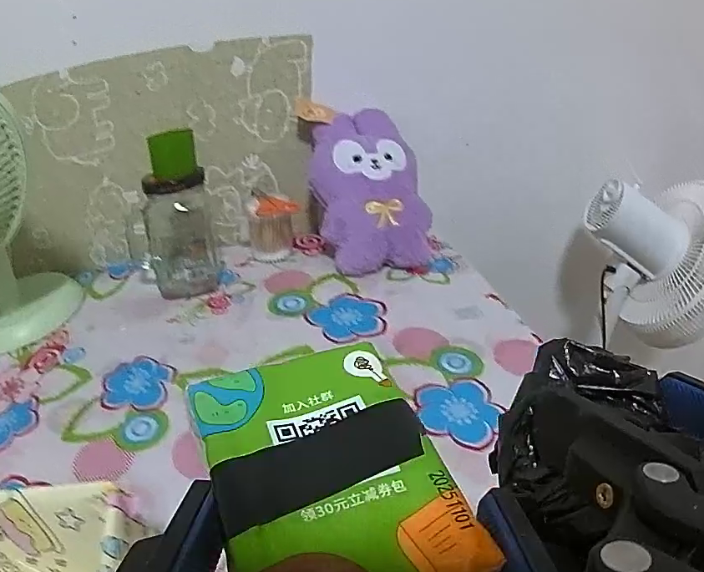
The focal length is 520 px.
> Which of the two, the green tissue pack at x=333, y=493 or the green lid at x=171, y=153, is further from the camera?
green lid
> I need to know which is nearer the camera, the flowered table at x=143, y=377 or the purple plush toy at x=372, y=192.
flowered table
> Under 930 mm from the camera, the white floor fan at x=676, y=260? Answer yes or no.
yes
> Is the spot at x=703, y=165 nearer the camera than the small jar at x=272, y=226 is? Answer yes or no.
no
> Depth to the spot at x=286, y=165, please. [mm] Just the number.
689
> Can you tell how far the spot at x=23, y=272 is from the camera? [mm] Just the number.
636
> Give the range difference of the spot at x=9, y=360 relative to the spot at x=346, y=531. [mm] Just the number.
382
